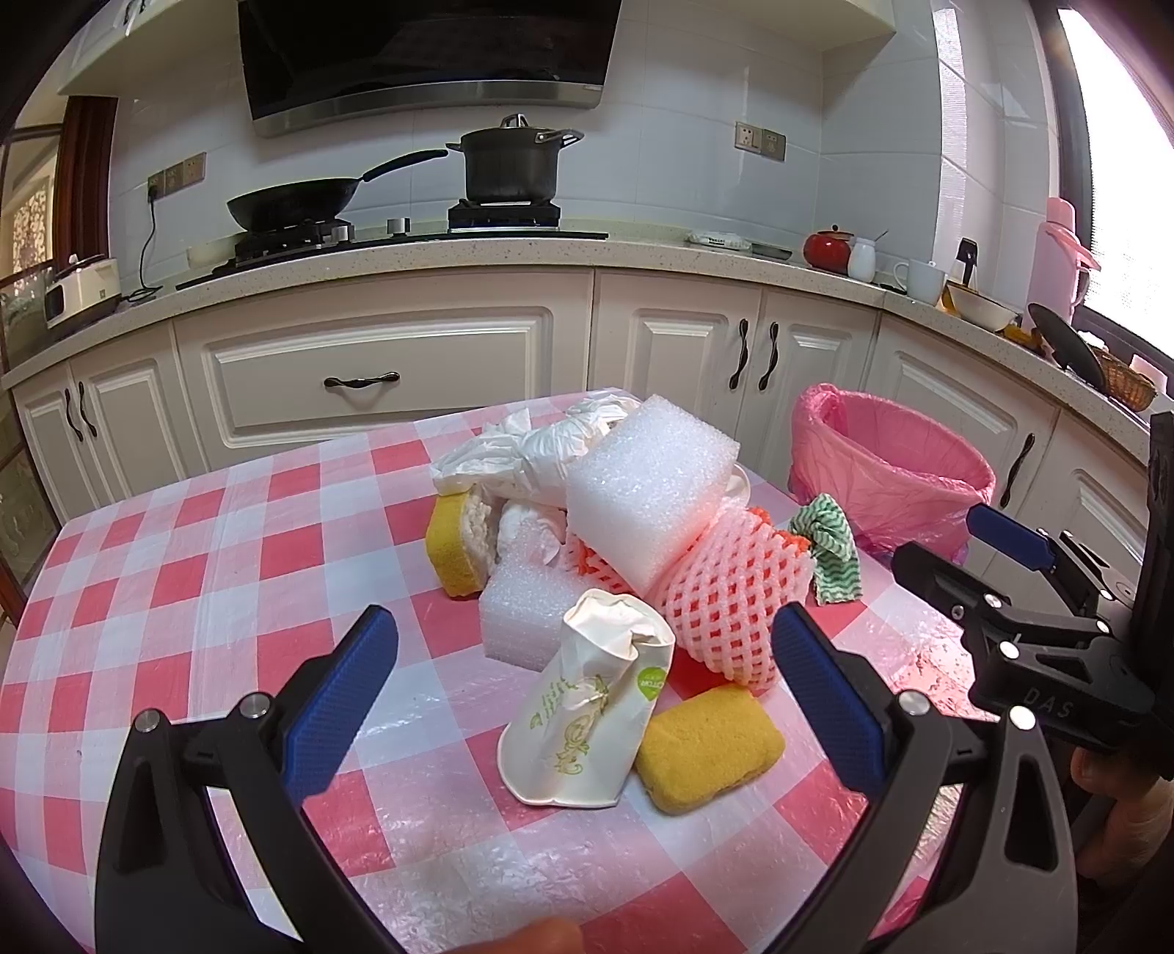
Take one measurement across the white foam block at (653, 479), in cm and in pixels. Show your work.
Physical span ≈ 7.7 cm
Edges: (592, 548), (704, 423)
Span in pixels = sqrt((704 - 592)^2 + (548 - 423)^2) = 168 px
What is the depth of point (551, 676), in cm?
17.5
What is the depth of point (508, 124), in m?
0.70
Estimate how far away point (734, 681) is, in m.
0.21
